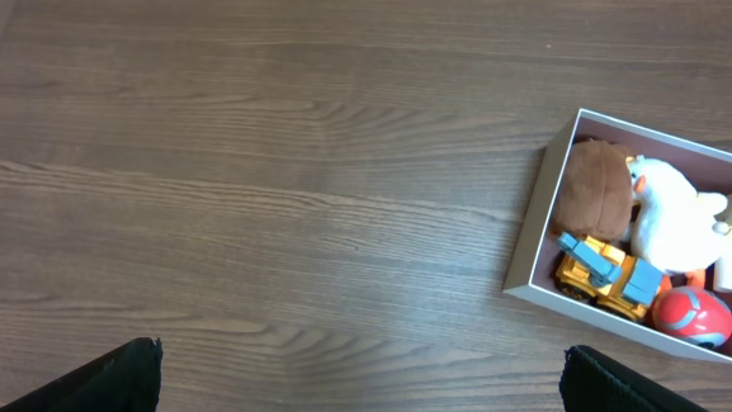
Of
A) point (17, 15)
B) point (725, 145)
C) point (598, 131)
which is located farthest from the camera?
point (17, 15)

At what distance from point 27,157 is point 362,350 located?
50.0 centimetres

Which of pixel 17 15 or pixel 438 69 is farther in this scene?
pixel 17 15

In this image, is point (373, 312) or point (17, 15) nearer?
point (373, 312)

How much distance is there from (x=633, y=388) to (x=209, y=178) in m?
0.508

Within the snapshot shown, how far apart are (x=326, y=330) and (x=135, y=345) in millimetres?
388

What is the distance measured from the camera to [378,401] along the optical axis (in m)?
0.437

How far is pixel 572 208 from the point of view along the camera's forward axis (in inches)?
16.08

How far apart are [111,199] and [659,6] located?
75.3cm

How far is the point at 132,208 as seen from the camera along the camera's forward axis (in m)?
0.508

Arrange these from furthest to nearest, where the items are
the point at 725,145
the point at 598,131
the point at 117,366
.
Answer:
the point at 725,145 → the point at 598,131 → the point at 117,366

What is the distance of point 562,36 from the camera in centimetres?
54.2

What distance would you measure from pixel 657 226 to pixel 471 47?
307 millimetres

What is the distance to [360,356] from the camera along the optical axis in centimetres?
45.0

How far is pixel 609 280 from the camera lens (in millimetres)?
378

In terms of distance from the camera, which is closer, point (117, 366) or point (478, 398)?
point (117, 366)

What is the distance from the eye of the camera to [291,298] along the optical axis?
470 mm

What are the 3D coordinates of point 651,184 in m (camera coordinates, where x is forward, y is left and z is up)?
(0.428, -0.299, 0.022)

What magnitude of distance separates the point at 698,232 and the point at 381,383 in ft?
1.162

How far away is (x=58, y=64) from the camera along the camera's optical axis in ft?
1.870

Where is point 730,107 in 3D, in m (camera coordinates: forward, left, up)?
(0.503, -0.448, 0.121)

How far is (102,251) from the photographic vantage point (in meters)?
0.496

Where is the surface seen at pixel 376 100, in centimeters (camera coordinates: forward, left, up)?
(53.1, -1.3, 13.4)
